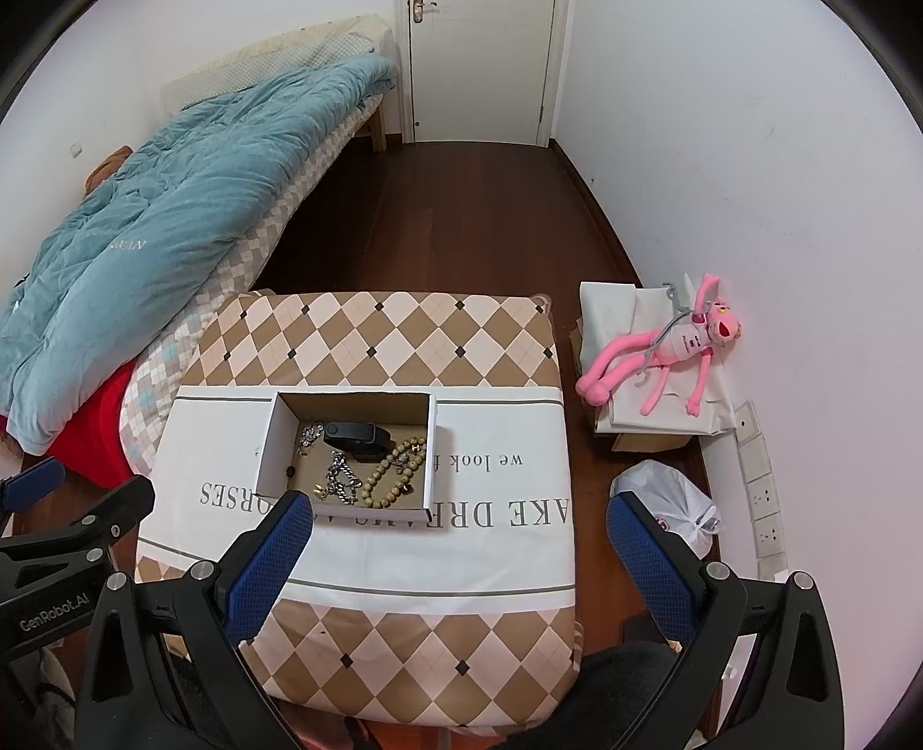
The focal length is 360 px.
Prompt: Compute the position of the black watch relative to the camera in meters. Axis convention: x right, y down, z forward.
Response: [-0.109, 0.045, 0.352]

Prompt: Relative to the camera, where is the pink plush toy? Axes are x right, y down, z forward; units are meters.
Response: [0.509, -0.106, 0.719]

